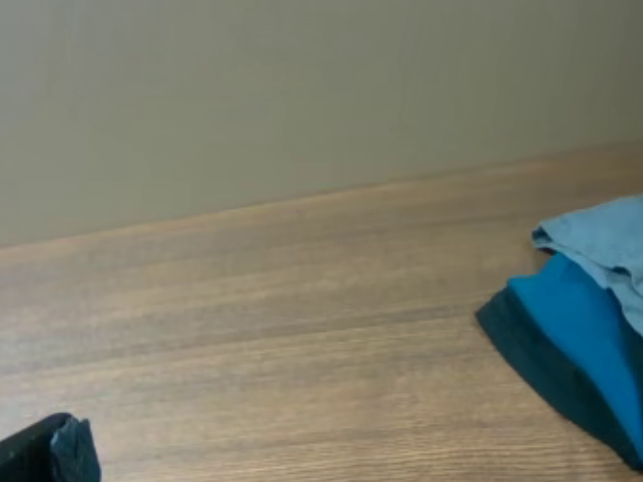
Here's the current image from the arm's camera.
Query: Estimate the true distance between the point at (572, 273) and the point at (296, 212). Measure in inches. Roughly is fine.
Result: 12
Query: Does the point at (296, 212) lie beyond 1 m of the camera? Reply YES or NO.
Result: NO.
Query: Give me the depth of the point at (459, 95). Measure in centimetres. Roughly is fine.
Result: 56
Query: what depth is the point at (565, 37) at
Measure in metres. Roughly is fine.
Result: 0.52
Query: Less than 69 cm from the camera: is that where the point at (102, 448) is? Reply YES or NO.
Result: YES.
